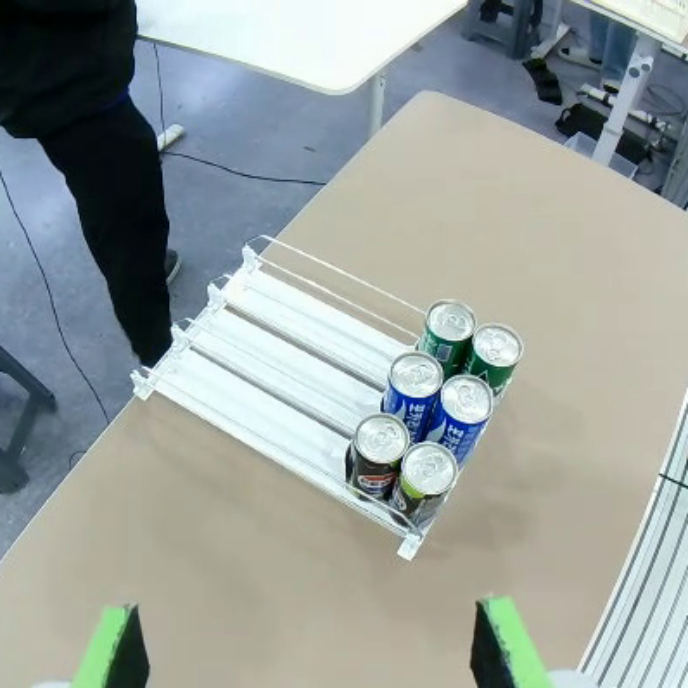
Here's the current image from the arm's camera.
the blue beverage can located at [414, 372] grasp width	47 millimeters
